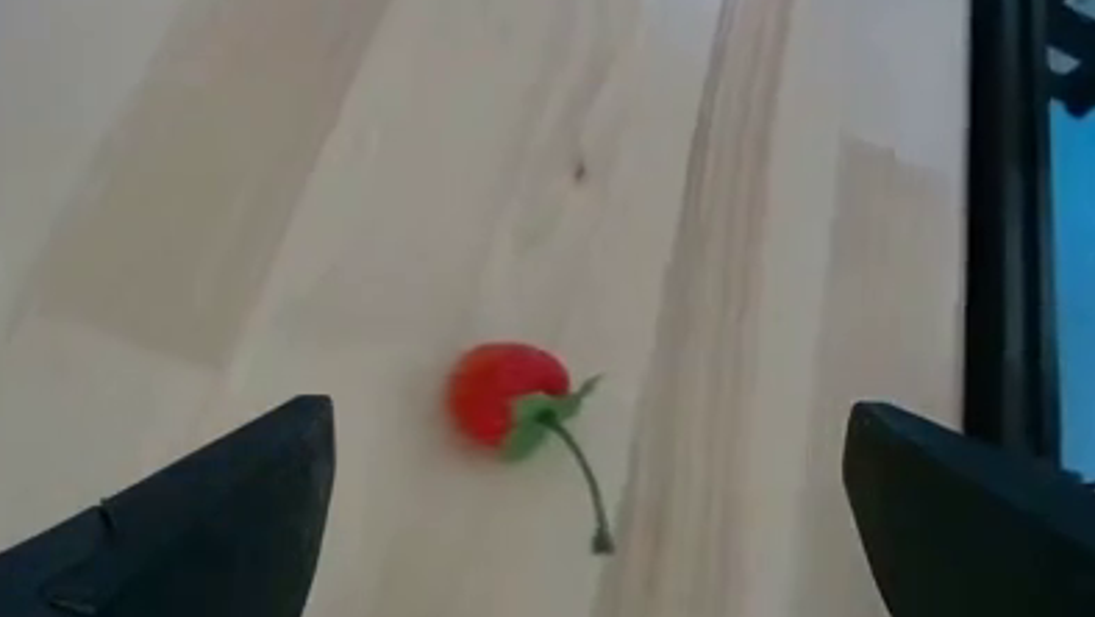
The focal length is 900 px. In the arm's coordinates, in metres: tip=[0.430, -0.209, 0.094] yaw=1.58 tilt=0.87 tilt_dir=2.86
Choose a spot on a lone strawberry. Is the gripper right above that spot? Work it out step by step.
Lone strawberry: pixel (507, 396)
Going straight down, the gripper lands at: (406, 568)
Offset right in the picture ≈ 0.017 m
Offset up in the picture ≈ 0.036 m
Picture right, in the arm's axes = (cos(yaw), sin(yaw)) = (cos(1.58), sin(1.58)) = (-0.009, 1.000)
Picture up, in the arm's axes = (-sin(yaw), cos(yaw)) = (-1.000, -0.009)
Move = offset right × picture right + offset up × picture up = 0.017 × (-0.009, 1.000) + 0.036 × (-1.000, -0.009) = (-0.036, 0.017) m
New position = tip + move = (0.430, -0.209) + (-0.036, 0.017) = (0.394, -0.192) m
Length of the move = √((-0.036)² + 0.017²) = 0.040 m
Lined up (within 0.02 m)? 0.040 ≥ 0.02, so no
